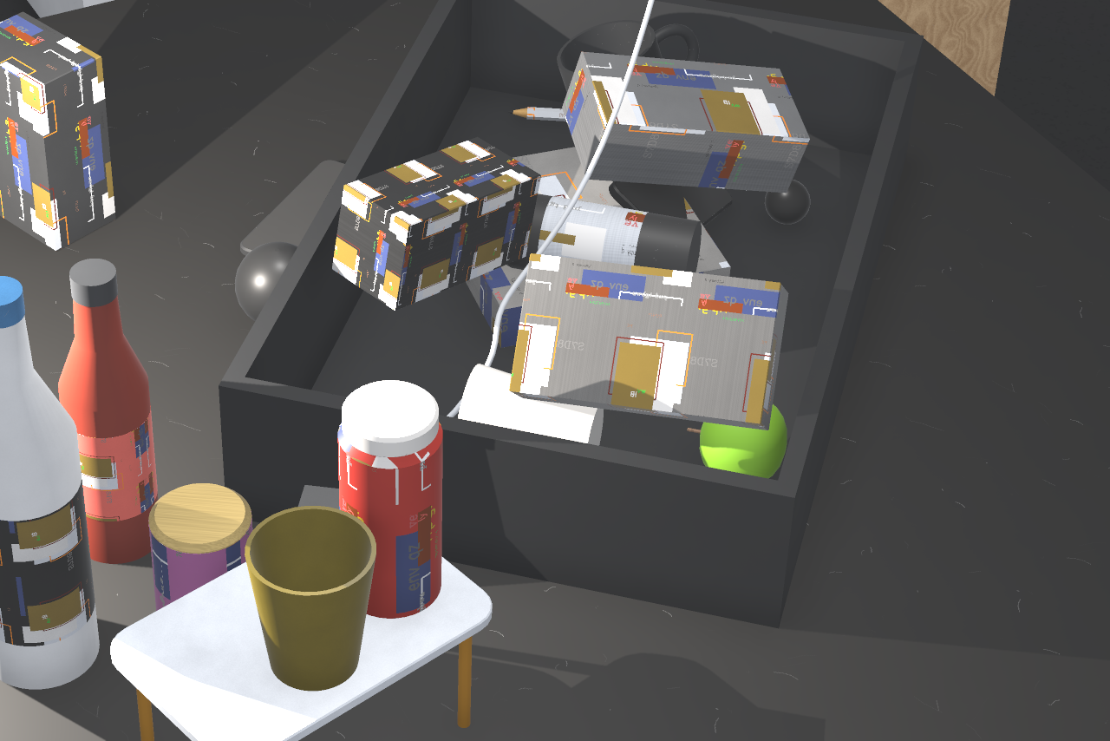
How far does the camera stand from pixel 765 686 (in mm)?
1735

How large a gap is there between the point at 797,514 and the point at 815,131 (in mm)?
563

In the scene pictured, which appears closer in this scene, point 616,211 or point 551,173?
point 616,211

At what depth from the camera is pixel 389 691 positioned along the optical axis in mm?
1719

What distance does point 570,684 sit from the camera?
1730 millimetres

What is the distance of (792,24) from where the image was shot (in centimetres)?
216.6

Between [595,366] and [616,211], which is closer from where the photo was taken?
[595,366]

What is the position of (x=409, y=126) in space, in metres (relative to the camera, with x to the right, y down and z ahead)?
(-0.118, -0.198, 2.100)

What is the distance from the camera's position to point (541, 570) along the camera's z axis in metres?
1.80

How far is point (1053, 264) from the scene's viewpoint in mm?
2117

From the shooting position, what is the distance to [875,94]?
218.7cm

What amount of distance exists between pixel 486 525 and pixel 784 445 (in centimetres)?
23.1

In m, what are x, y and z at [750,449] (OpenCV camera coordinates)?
(0.139, 0.056, 1.842)

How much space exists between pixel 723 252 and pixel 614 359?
1.134 ft

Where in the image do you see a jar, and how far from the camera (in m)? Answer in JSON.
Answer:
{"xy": [395, 490], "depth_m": 1.552}

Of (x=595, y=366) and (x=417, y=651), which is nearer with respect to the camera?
(x=417, y=651)

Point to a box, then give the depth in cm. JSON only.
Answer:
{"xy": [686, 123], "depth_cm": 202.2}

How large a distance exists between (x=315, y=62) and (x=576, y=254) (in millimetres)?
455

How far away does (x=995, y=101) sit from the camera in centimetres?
230.4
